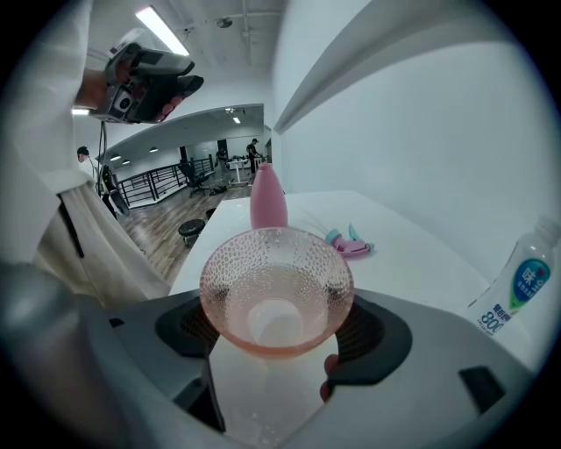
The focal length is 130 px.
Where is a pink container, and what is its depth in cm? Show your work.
Position in the image: (267, 203)
Edges: (251, 197), (283, 194)
Apparent size = √((283 − 251)² + (197 − 194)²) = 32 px
Physical size ≈ 6.5 cm
Distance = focal length × physical size / apparent size = 130 × 6.5 / 32 = 26.4 cm
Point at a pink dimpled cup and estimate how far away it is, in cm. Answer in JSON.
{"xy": [277, 288], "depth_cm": 9.3}
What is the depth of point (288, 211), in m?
0.415
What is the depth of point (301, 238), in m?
0.090
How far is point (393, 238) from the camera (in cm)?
26.3
